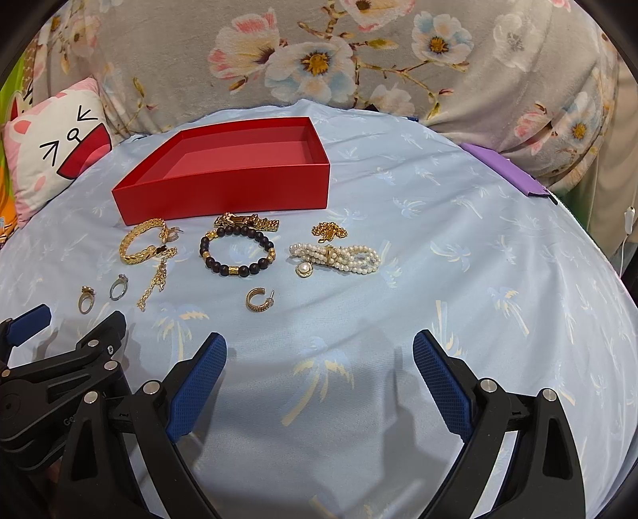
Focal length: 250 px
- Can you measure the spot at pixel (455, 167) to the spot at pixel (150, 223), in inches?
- Around 20 inches.
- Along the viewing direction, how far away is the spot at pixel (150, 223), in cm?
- Close to 22 centimetres.
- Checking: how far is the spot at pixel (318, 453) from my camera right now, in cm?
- The spot at pixel (318, 453) sits about 10 centimetres away.
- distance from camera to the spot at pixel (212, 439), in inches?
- Roughly 4 inches from the viewpoint.
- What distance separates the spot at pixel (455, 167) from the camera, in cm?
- It's about 40 centimetres away.
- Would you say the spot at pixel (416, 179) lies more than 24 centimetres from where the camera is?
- Yes
